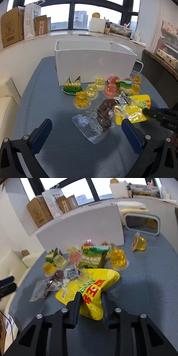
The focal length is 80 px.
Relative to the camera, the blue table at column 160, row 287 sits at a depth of 105 mm.
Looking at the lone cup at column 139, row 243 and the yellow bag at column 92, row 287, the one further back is the lone cup.
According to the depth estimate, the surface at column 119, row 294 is 129 mm from the camera.
